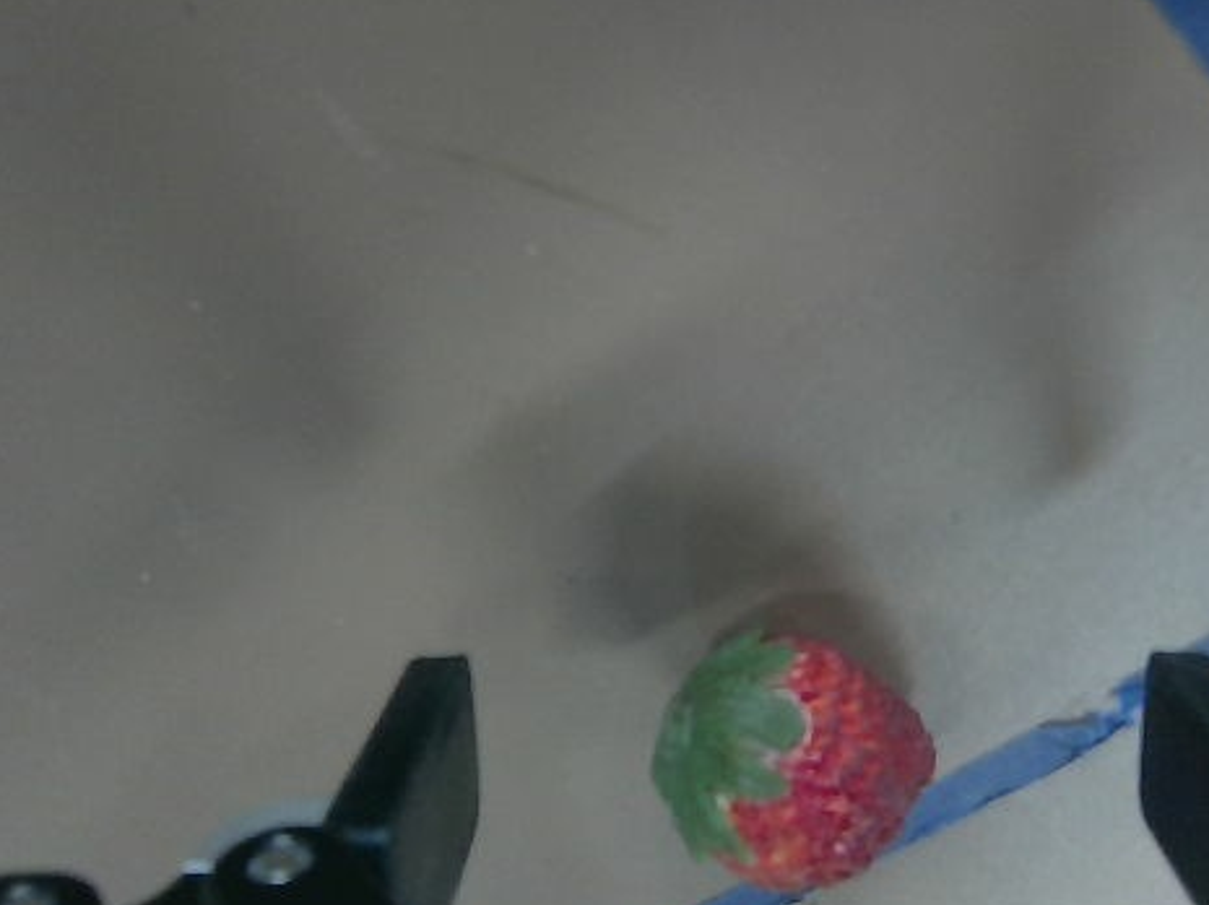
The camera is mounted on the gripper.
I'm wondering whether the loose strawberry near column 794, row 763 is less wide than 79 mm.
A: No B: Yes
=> B
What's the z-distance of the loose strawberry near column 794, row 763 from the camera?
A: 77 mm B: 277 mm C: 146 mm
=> C
